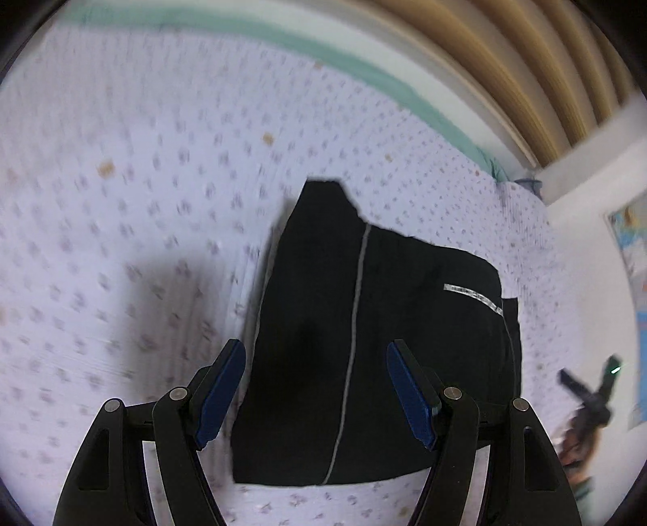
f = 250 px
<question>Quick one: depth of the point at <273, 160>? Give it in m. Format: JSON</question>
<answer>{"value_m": 0.323}</answer>
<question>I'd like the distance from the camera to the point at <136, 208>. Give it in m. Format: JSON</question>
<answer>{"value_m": 0.223}</answer>
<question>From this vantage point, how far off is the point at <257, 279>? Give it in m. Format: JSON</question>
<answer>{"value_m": 0.269}</answer>
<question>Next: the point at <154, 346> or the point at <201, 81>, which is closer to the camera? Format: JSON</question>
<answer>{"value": "point at <154, 346>"}</answer>
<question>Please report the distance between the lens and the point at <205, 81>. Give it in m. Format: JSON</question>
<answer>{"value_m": 0.306}</answer>
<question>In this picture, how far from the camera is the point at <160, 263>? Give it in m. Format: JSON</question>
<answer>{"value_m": 0.224}</answer>
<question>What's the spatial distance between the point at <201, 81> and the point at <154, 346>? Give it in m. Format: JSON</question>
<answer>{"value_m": 0.437}</answer>
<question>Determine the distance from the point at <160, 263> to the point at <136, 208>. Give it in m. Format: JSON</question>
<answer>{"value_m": 0.078}</answer>
